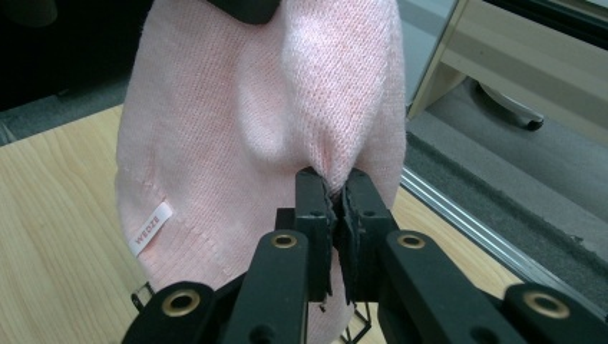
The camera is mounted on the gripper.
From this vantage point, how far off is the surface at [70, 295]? 324 millimeters
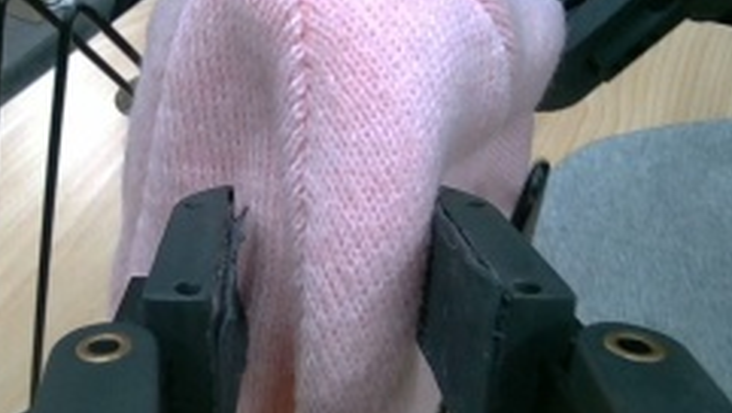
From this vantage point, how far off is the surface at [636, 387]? 67 millimeters
